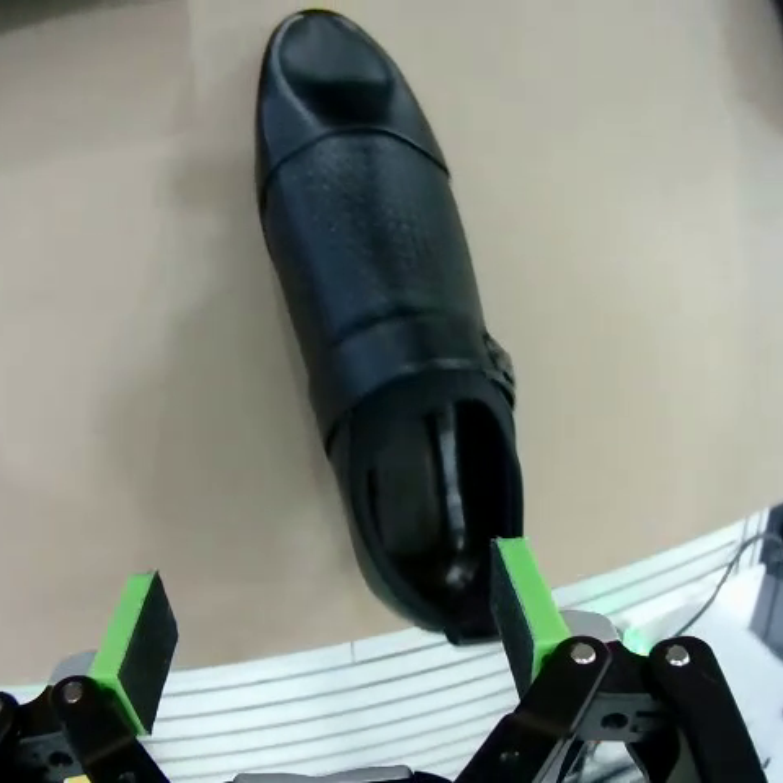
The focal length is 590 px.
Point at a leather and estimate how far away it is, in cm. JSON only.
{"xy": [411, 395], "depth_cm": 19.4}
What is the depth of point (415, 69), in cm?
25.3
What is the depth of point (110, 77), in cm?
22.8
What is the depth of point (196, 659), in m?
0.31
